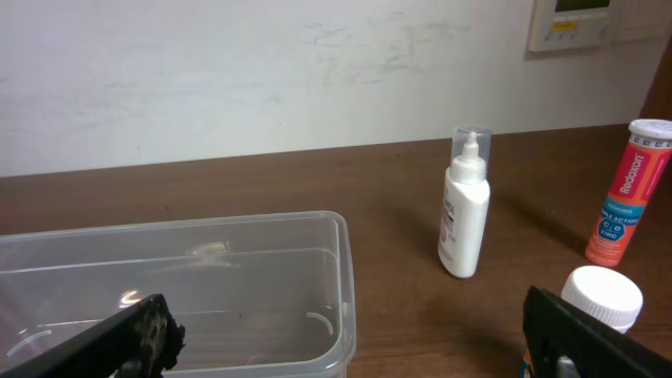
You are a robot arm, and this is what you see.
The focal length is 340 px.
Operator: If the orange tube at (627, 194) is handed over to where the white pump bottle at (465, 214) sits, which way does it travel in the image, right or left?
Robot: left
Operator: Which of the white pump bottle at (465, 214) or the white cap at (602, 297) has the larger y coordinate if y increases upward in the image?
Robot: the white pump bottle
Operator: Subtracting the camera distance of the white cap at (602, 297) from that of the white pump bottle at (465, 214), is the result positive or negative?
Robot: positive
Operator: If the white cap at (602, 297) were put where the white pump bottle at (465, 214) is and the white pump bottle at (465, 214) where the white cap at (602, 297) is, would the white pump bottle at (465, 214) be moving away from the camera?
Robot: no
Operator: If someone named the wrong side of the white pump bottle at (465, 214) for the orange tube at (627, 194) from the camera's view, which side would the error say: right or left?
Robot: left
